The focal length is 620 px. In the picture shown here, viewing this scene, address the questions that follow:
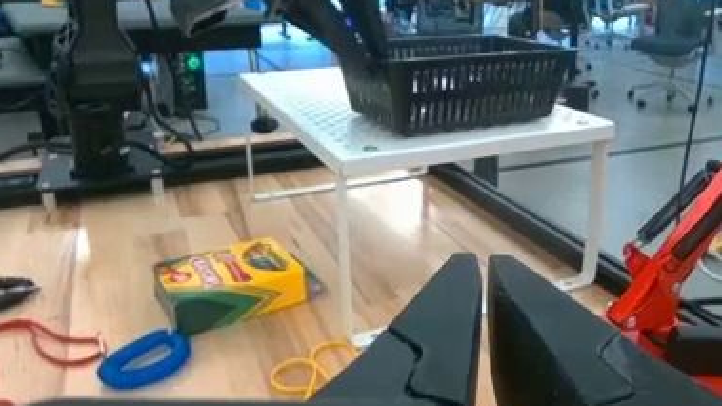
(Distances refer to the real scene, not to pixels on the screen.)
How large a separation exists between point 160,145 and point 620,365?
0.803 m

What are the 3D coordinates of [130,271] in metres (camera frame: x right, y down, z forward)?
(-0.192, 0.057, 0.551)

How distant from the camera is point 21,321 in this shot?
47.9 centimetres

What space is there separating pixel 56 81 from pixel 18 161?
0.207 metres

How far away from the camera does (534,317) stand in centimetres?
7.8

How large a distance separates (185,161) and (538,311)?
2.388 feet

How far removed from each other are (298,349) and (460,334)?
373mm

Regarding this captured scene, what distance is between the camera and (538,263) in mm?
533

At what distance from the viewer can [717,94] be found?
3.708 metres

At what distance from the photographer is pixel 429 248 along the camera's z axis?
57.0cm

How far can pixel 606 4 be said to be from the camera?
3.949 metres

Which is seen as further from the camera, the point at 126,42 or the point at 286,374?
the point at 126,42

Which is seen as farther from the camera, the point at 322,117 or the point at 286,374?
the point at 322,117

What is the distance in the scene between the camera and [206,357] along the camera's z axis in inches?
16.92

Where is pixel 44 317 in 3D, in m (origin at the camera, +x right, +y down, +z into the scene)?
(-0.229, 0.083, 0.485)

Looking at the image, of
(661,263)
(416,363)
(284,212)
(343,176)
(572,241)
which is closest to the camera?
(416,363)

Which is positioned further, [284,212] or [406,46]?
[284,212]

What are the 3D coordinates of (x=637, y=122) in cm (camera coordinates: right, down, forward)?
(170.2, -49.0, 360.9)

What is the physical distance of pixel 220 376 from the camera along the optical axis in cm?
41.1

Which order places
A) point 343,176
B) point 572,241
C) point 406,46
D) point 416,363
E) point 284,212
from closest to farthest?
point 416,363 → point 343,176 → point 406,46 → point 572,241 → point 284,212

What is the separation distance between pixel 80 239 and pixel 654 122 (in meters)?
3.673

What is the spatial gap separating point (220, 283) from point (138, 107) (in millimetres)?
337

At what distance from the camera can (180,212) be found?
673mm
